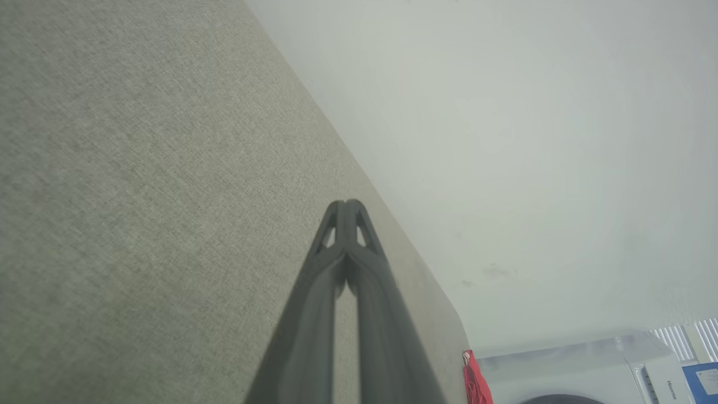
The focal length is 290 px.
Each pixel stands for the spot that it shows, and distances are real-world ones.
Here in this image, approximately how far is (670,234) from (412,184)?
696 millimetres

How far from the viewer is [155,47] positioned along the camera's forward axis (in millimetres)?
194

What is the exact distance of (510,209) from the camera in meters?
0.730

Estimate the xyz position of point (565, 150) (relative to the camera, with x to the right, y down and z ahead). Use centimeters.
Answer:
(45.4, -11.2, 62.0)

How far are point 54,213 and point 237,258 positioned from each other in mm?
98

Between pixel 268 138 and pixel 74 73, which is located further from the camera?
pixel 268 138

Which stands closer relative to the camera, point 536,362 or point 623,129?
point 623,129

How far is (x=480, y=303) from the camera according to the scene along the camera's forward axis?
980 millimetres

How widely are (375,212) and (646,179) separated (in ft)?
2.218

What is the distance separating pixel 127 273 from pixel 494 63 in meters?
0.614

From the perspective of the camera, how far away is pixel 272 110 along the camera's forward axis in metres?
0.292

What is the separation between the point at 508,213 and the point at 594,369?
0.760 m

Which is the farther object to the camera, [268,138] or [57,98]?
[268,138]

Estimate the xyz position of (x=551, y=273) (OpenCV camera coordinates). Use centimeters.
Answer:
(57.1, 21.1, 85.5)

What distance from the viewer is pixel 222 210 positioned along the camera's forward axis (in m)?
0.199

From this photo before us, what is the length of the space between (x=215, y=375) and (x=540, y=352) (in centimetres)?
131.0

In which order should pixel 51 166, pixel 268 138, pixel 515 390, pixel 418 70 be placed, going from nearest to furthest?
pixel 51 166 → pixel 268 138 → pixel 418 70 → pixel 515 390

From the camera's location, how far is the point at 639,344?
0.986 m

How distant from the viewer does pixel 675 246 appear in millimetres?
742

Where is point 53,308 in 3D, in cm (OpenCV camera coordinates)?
(-13.0, 4.6, 11.6)

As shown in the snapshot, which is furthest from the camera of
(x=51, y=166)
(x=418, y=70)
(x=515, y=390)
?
(x=515, y=390)

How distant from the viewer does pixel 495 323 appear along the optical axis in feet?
3.417

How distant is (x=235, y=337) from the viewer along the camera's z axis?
181mm
